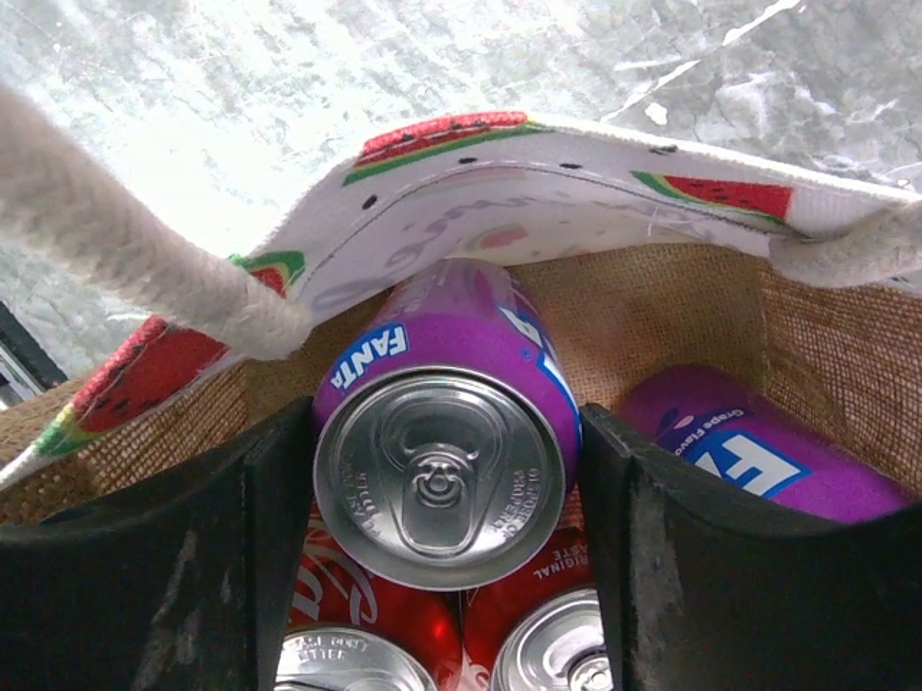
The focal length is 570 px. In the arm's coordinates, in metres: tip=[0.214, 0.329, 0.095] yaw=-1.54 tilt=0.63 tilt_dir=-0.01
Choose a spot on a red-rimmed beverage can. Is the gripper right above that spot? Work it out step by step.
Red-rimmed beverage can: pixel (366, 629)
Going straight down, the gripper lands at: (460, 405)
Error right in the image ≈ -0.022 m
Error up in the image ≈ -0.045 m
Image right, in the arm's axes = (cos(yaw), sin(yaw)) = (cos(-1.54), sin(-1.54)) = (0.031, -1.000)
Image up, in the arm's axes = (-sin(yaw), cos(yaw)) = (1.000, 0.031)
Move = error right · image right + error up · image up = -0.022 · (0.031, -1.000) + (-0.045) · (1.000, 0.031) = (-0.046, 0.021) m
Target = tip + move = (0.214, 0.329) + (-0.046, 0.021) = (0.168, 0.350) m
Distance to move = √((-0.046)² + 0.021²) = 0.051 m
Lined up (within 0.02 m)? 0.051 ≥ 0.02, so no
